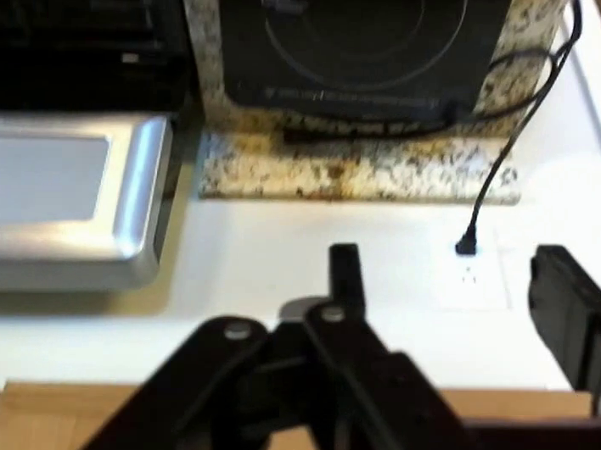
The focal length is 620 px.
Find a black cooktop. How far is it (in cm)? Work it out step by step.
Position in the image: (365, 6)
Opposite edges: (221, 23), (502, 23)
Size in the image = 502 - 221 = 281 px
Actual size: about 29.0 cm
Depth = focal length * actual size / size in the image = 620 * 29.0 / 281 = 64.0 cm
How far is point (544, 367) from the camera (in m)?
0.687
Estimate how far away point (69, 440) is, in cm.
30.3
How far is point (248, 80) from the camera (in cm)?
70.3
